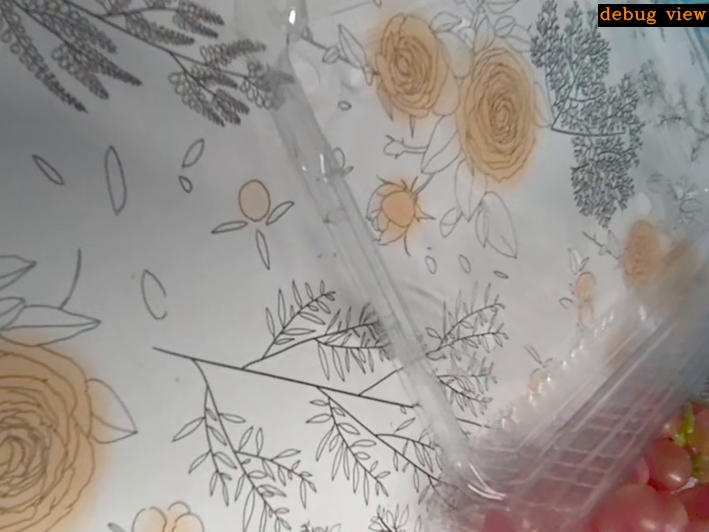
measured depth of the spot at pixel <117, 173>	0.141 m
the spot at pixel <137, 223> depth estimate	0.144 m
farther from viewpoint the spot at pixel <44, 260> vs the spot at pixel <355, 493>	the spot at pixel <355, 493>
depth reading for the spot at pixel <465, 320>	0.217 m
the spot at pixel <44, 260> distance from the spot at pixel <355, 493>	0.106 m
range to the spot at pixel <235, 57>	0.160 m
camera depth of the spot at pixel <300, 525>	0.175 m
